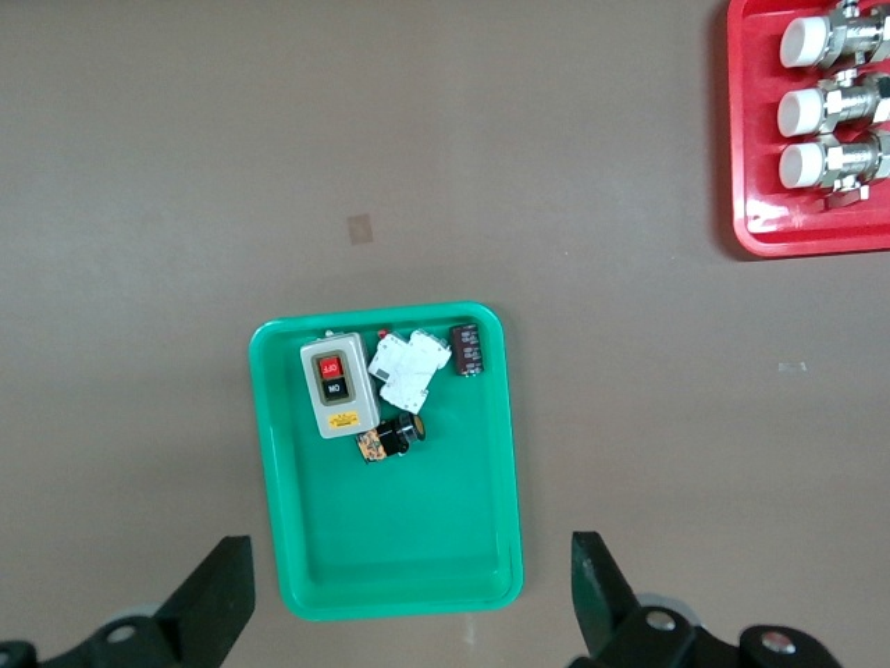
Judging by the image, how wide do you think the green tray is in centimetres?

26

